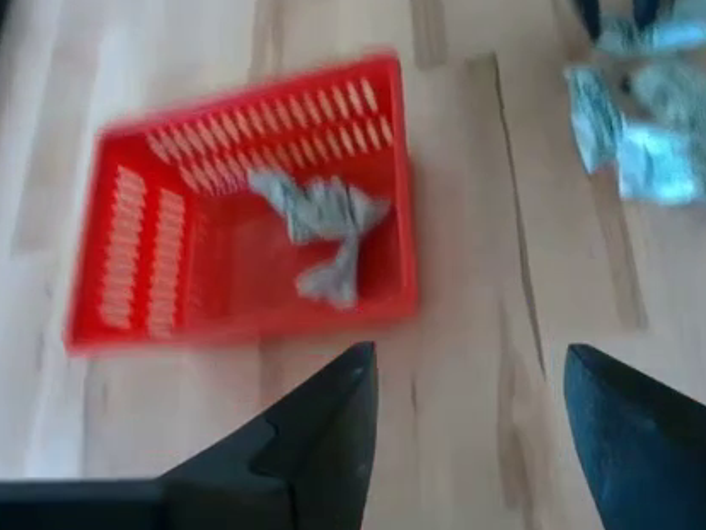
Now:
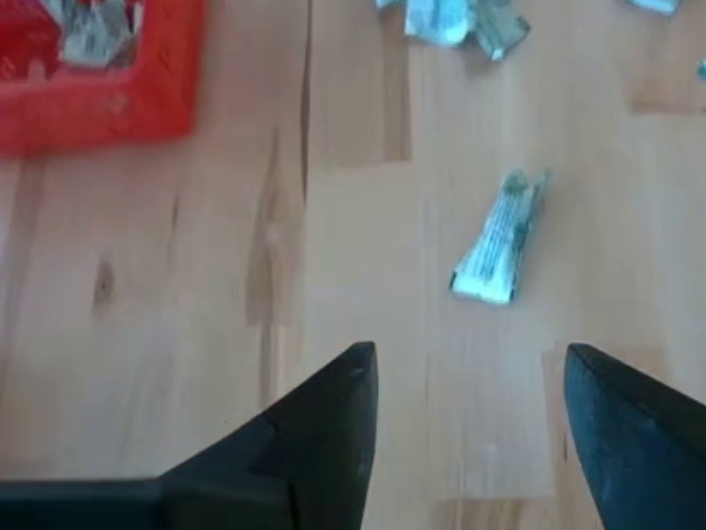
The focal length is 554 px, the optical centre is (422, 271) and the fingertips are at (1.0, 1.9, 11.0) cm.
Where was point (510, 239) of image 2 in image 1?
out of view
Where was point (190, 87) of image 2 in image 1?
[412, 262]
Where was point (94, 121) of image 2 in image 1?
[329, 309]
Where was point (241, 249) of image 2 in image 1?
[487, 428]
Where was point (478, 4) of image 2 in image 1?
[700, 164]
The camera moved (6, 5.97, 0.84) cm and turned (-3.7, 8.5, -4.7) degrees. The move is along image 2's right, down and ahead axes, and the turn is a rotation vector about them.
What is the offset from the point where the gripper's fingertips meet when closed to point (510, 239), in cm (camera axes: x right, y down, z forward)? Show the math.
Match in image 1: out of view, so can't triangulate
Depth ≈ 19.8 cm
Right of the camera = (x - centre x) × depth / focal length = (510 - 422) × 19.8 / 554 = 3.1 cm
Down from the camera = (y - centre y) × depth / focal length = (239 - 271) × 19.8 / 554 = -1.1 cm
From the fingertips = (right, down, depth) - fingertips = (3.1, -1.1, 19.8) - (1.0, 1.9, 11.0) = (2.1, -3.0, 8.8) cm
Would the fingertips close on that exact spot? no
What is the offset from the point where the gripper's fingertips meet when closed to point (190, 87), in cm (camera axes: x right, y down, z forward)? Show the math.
Match in image 1: (412, 262)
Lens distortion: small
Corrected for the turn = (412, 262) rotated by (3.7, -8.5, 4.7) degrees = (331, 222)
Disparity in x = 331 - 190 = 141 px
Pixels from centre = 331 - 422 = -91 px
Depth = (focal length × move right - pixels from centre × move ahead) / disparity = (554 × 6 - (-91) × 0.84) / 141 = (3324 - (-76.44)) / 141 = 3400.44 / 141 = 24.1 cm
Right of the camera = (x - centre x) × depth / focal length = (190 - 422) × 24.1 / 554 = -10.1 cm
Down from the camera = (y - centre y) × depth / focal length = (87 - 271) × 24.1 / 554 = -8.0 cm
From the fingertips = (right, down, depth) - fingertips = (-10.1, -8.0, 24.1) - (1.0, 1.9, 11.0) = (-11.1, -9.9, 13.1) cm
Would the fingertips close on that exact spot? no
